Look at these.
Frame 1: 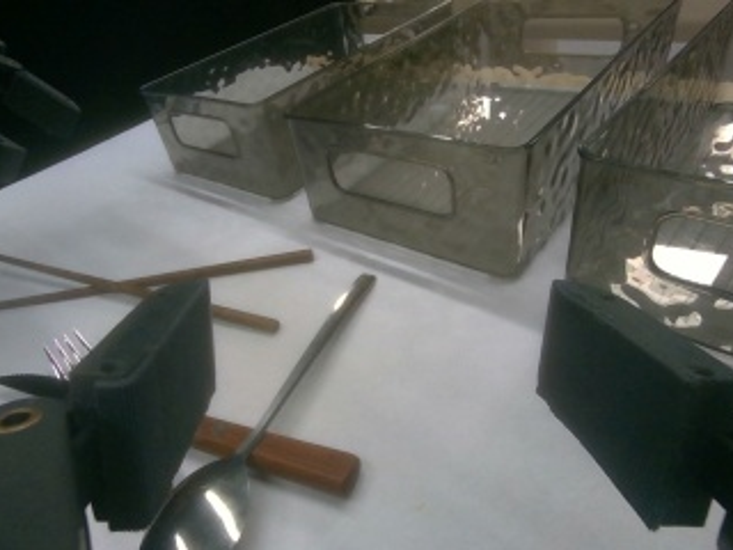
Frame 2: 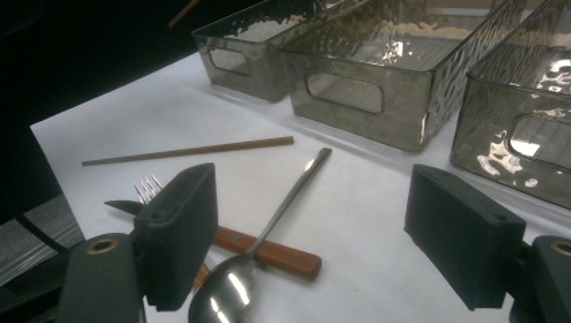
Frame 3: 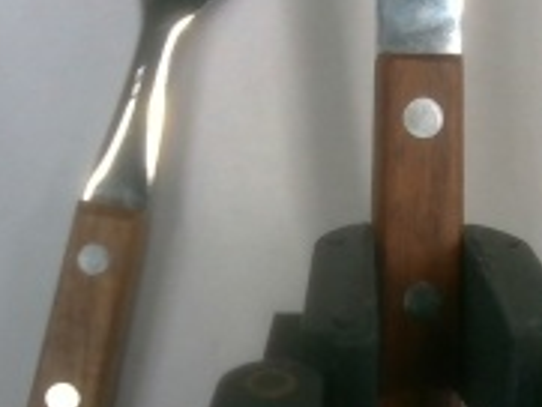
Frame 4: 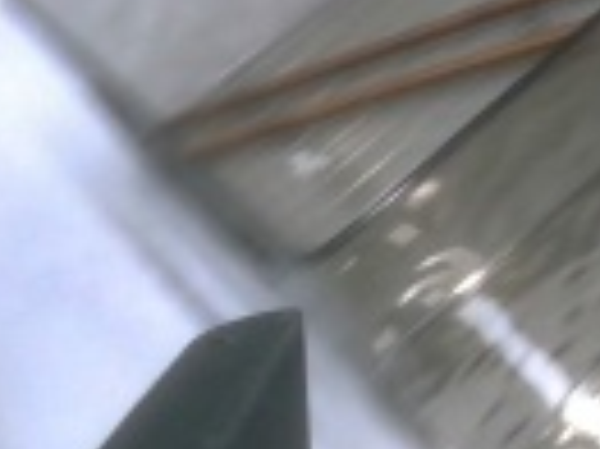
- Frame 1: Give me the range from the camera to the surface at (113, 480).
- 6.9 cm
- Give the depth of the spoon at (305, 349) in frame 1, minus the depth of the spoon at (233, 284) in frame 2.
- 6.8 cm
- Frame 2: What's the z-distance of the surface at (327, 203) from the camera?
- 23.0 cm
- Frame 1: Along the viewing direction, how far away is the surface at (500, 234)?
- 25.2 cm
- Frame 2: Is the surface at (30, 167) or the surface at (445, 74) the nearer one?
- The surface at (445, 74)
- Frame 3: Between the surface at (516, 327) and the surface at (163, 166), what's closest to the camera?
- The surface at (516, 327)
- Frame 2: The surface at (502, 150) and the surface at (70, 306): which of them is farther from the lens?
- The surface at (502, 150)
